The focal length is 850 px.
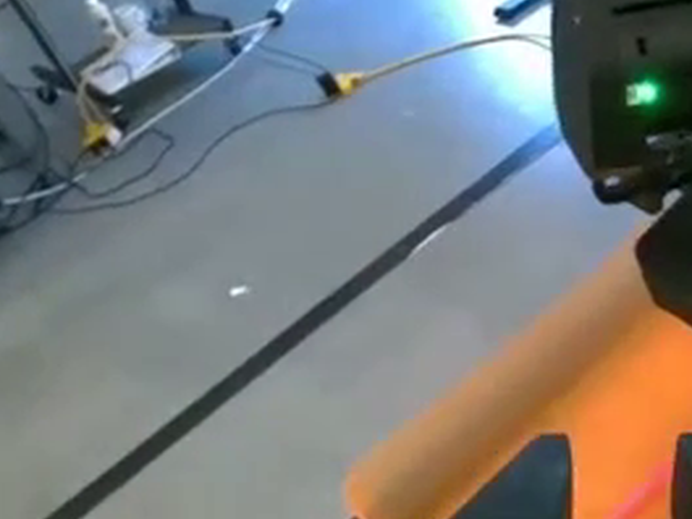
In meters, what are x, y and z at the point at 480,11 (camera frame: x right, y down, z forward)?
(0.507, -0.918, 3.203)

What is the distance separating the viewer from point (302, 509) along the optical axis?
5.472 ft

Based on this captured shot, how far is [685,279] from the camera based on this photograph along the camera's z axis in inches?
11.96

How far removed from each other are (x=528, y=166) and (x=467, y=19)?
3.529ft

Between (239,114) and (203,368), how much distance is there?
1307 mm

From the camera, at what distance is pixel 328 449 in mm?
1769

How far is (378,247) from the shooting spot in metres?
2.28

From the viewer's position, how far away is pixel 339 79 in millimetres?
3112

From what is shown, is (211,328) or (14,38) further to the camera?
(14,38)

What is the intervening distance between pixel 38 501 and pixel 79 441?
16.3 centimetres

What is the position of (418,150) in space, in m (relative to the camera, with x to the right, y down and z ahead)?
(0.224, -0.325, 2.605)

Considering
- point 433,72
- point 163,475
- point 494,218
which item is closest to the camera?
point 163,475

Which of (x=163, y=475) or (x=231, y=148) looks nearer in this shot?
(x=163, y=475)

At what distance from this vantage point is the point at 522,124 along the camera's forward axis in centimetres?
251.9

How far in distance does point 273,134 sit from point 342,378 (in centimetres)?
126.6

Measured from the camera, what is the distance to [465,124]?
262.6cm

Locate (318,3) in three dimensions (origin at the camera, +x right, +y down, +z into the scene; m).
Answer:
(-0.090, -1.061, 3.767)

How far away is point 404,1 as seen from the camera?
3.52 metres

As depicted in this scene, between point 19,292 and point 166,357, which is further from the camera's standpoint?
point 19,292

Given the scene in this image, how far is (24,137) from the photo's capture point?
132.28 inches

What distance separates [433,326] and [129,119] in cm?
187.9

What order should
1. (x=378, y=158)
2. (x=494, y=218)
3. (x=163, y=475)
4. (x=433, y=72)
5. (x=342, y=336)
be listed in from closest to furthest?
1. (x=163, y=475)
2. (x=342, y=336)
3. (x=494, y=218)
4. (x=378, y=158)
5. (x=433, y=72)

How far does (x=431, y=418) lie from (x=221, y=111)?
2920 mm
